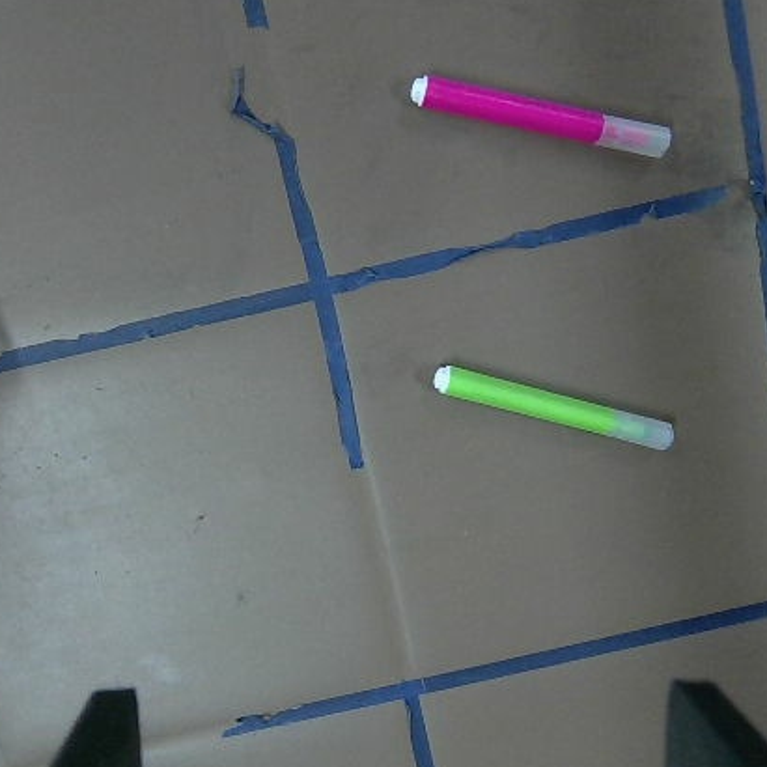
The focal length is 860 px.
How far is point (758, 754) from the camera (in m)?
0.12
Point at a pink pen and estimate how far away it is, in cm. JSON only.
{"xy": [439, 94], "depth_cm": 43.2}
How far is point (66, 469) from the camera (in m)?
0.47
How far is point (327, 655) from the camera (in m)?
0.50
